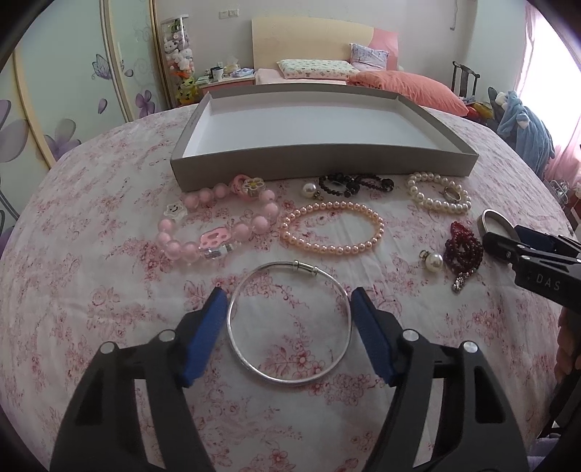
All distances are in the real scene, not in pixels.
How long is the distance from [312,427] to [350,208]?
0.15 meters

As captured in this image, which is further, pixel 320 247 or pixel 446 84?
pixel 446 84

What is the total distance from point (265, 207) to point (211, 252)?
0.05 meters

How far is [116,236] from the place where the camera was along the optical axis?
14.7 cm

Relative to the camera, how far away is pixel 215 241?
13.6 centimetres

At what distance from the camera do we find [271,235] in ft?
0.49

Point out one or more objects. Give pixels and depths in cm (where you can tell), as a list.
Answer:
- peach pearl bracelet (332, 229)
- thin silver bangle (254, 366)
- empty grey tray (323, 160): 17.1 cm
- black bead bracelet (356, 183)
- pink bead bracelet (218, 221)

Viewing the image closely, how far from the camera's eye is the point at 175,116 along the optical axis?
301 mm

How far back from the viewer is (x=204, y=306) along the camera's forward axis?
0.09 m

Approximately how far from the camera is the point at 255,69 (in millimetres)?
1601

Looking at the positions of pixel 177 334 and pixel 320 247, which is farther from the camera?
pixel 320 247

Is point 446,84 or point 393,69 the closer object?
point 393,69

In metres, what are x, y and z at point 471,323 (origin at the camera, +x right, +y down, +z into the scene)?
(0.124, 0.059, 0.106)

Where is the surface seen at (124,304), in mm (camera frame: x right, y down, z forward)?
(-110, 45, 114)

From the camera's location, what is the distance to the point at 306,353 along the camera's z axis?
10.4 cm

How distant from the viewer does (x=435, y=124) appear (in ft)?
0.80

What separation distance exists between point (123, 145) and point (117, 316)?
283 millimetres

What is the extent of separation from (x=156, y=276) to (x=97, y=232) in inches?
3.82
